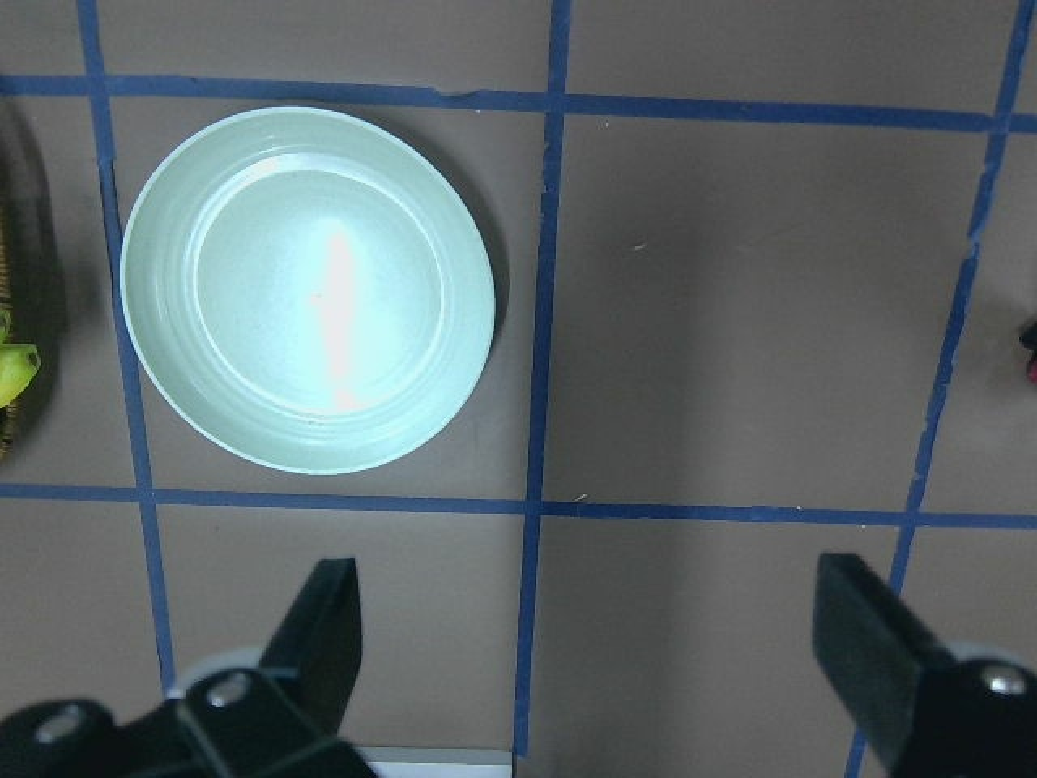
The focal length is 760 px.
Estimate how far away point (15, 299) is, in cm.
42.8
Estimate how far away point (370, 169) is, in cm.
39.7
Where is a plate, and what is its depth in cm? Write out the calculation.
Pixel: (308, 282)
Opposite edges: (170, 154), (443, 427)
Span in the image = sqrt((443 - 170)^2 + (427 - 154)^2) = 386 px
Real span ≈ 19.8 cm
Distance from the camera = focal length * real span / span in the image = 760 * 19.8 / 386 = 39.0 cm
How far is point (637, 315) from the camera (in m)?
0.44
